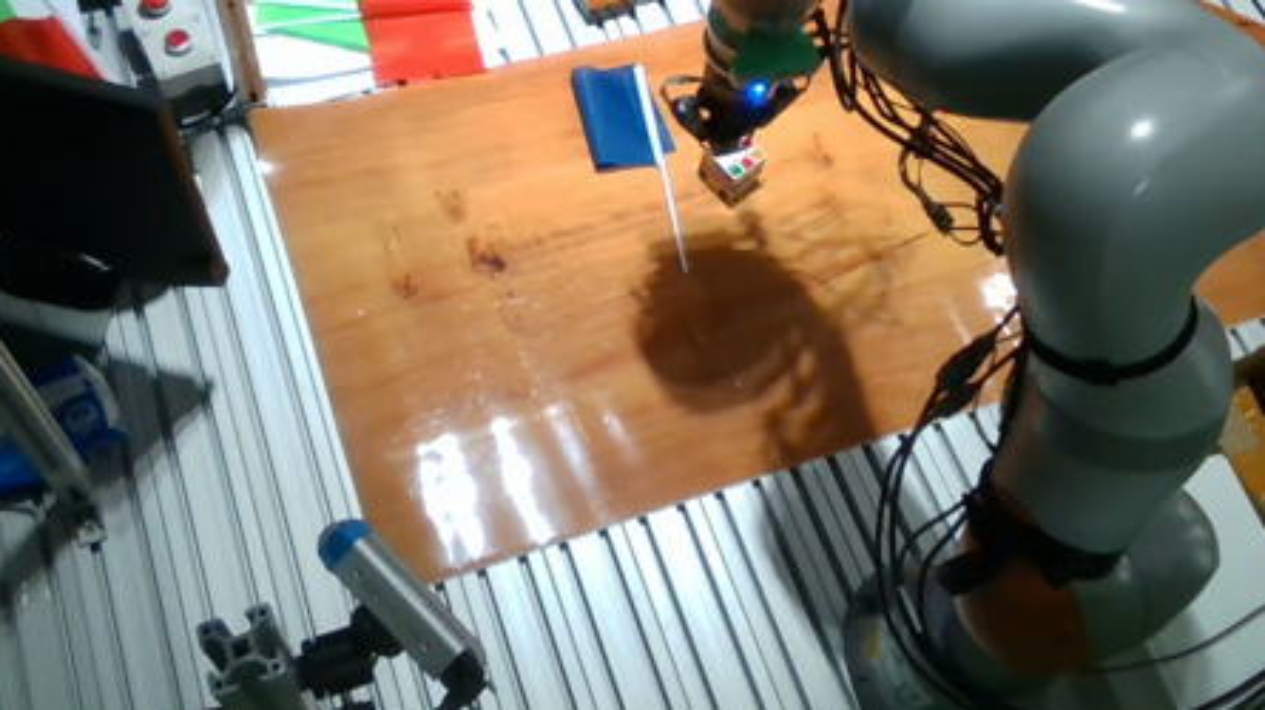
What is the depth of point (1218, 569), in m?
1.006
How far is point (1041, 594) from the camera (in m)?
0.934
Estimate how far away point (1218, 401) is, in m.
0.851
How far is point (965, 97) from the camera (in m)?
0.880
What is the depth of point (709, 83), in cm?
125.0
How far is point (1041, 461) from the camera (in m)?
0.915
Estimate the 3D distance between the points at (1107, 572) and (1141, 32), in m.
0.379
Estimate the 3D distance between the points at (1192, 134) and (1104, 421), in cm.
22.0
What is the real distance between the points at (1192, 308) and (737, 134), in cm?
60.8
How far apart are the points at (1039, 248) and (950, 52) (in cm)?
16.5
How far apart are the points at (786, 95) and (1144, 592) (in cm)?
58.6
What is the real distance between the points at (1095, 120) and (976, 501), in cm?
34.9
